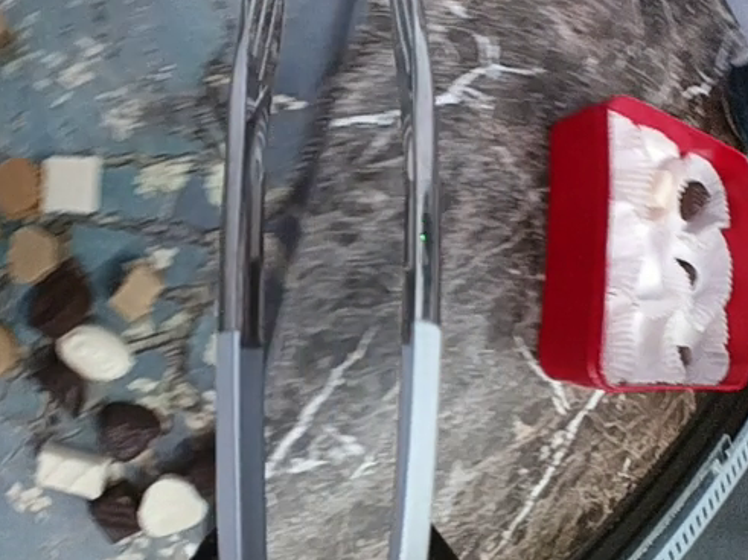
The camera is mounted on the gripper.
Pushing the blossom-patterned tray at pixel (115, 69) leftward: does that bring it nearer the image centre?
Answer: no
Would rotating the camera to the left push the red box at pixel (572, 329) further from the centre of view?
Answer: yes
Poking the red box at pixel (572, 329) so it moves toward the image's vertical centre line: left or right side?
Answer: right
